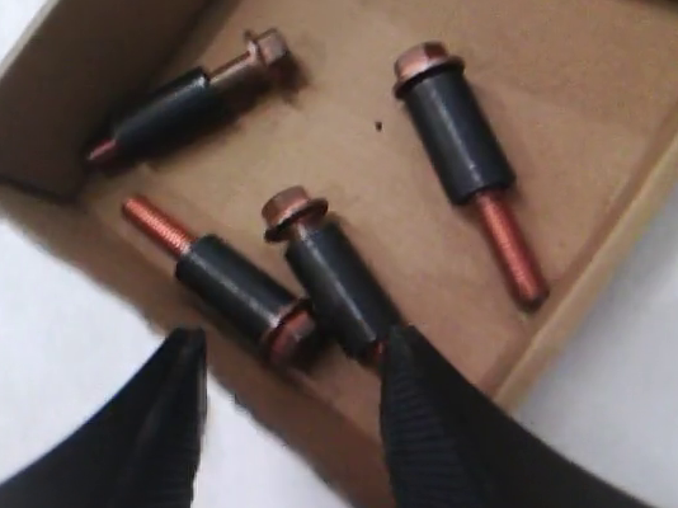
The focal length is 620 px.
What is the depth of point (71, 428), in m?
0.193
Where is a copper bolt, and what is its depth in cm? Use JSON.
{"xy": [517, 259], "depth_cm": 15.3}
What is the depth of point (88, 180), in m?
0.204
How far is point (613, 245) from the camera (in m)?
0.112
